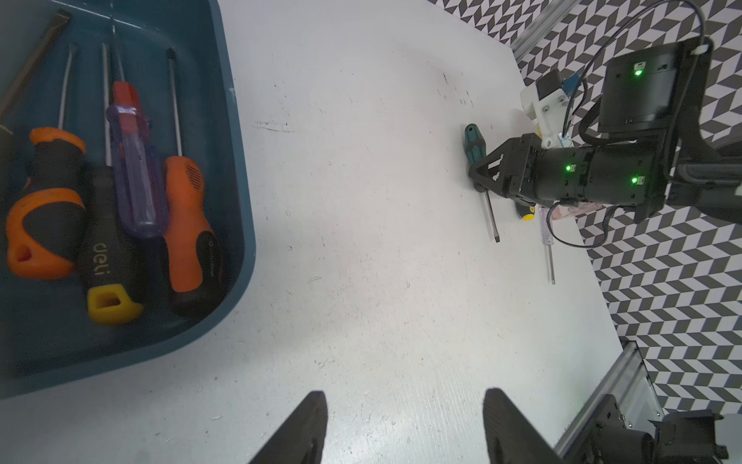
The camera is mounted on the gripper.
1. Could the fingertips reach the screwdriver located at column 191, row 256 only by traveling more than 3 inches in a straight line? Write 1 for yes and 0 for no.
1
2. The handle located at column 109, row 260 needs to end up where the screwdriver located at column 191, row 256 is; how far left/right, up/down and forward/back should it go by the camera's axes? In inches, please. Use signs: + is right and down and forward.
(1.3, 0.0, 0.7)
